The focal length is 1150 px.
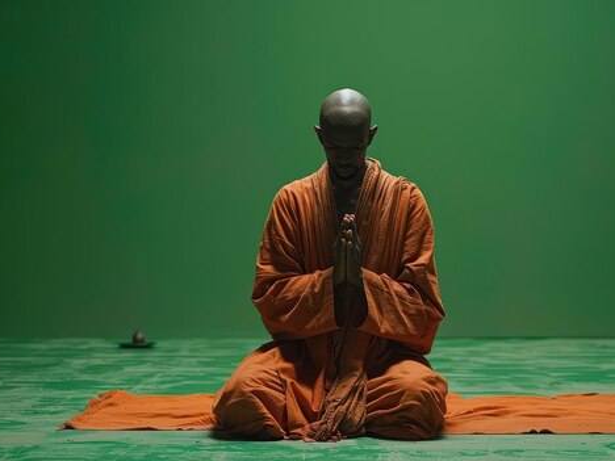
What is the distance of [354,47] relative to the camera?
7.98 meters

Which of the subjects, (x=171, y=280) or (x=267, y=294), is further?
(x=171, y=280)

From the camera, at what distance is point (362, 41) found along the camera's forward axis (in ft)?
26.2

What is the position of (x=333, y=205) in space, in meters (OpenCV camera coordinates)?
(0.09, -0.09, 4.22)

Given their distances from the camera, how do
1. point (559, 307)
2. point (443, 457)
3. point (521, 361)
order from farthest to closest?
point (559, 307) → point (521, 361) → point (443, 457)

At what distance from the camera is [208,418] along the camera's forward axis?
4250mm

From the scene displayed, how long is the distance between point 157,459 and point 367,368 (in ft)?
3.14

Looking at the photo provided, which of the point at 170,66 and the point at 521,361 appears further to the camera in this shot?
the point at 170,66

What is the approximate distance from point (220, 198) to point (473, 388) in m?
3.21

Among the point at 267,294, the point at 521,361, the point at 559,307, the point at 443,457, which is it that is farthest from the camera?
the point at 559,307

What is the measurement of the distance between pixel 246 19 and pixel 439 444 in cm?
486

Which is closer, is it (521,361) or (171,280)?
(521,361)

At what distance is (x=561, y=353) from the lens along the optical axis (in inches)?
269

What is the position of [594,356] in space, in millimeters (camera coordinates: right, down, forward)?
(1687, 741, 6679)

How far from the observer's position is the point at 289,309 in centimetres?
411

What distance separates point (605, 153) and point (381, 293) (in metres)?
4.29

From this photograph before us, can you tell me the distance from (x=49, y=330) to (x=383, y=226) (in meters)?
4.39

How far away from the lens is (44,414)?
4488 mm

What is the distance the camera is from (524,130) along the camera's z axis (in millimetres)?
7908

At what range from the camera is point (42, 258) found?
8.02 meters

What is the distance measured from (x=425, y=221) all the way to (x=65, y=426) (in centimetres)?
149

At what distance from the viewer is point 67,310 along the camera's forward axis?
7.99 metres

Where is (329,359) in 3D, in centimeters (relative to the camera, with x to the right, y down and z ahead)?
(8, 47, 418)
